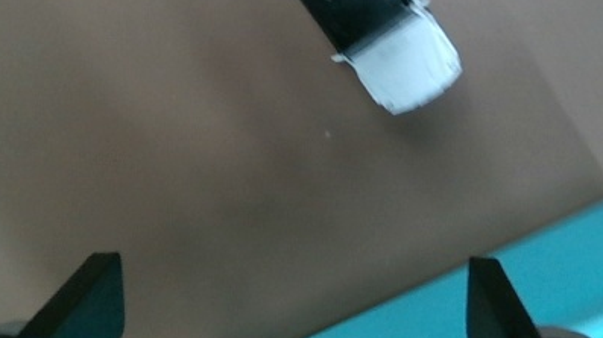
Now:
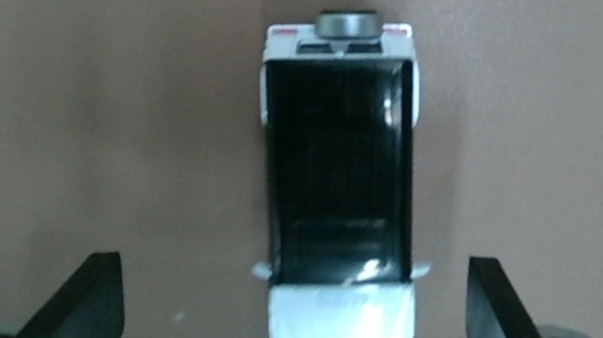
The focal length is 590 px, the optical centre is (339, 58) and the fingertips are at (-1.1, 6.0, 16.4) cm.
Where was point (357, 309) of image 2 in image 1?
[405, 47]
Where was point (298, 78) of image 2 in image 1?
out of view
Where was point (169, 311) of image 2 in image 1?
[320, 130]
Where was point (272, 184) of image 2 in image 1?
[304, 1]
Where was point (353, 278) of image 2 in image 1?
[386, 27]
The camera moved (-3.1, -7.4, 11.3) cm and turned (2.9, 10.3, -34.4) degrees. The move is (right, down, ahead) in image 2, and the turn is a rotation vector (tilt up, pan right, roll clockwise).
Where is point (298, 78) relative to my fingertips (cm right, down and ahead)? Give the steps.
In image 1: out of view, so can't triangulate
Depth ≈ 16.8 cm
Right of the camera = (x − centre x) × depth ÷ focal length = (298 − 339) × 16.8 ÷ 590 = -1.2 cm
Down from the camera = (y − centre y) × depth ÷ focal length = (78 − 58) × 16.8 ÷ 590 = 0.6 cm
From the fingertips = (right, down, depth) − fingertips = (-1.2, 0.6, 16.8) − (-1.1, 6.0, 16.4) = (-0.1, -5.4, 0.4) cm
Would the fingertips close on that exact spot? no
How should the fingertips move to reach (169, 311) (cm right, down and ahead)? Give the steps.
In image 1: (320, 130)
Lens distortion: small
With the camera's turn undone = (320, 130) rotated by (-2.9, -10.3, 34.4) degrees = (170, 105)
Shift in y = 105 − 311 = -206 px
Pixels from centre = 105 − 58 = 47 px
Depth = (focal length × move down − pixels from centre × move ahead) ÷ shift = (590 × (-7.4) − 47 × 11.3) ÷ (-206) = (-4366 − 531.1) ÷ (-206) = -4897.1 ÷ (-206) = 23.8 cm
Right of the camera = (x − centre x) × depth ÷ focal length = (169 − 339) × 23.8 ÷ 590 = -6.9 cm
Down from the camera = (y − centre y) × depth ÷ focal length = (311 − 58) × 23.8 ÷ 590 = 10.2 cm
From the fingertips = (right, down, depth) − fingertips = (-6.9, 10.2, 23.8) − (-1.1, 6.0, 16.4) = (-5.8, 4.2, 7.4) cm
Would the fingertips close on that exact spot? no
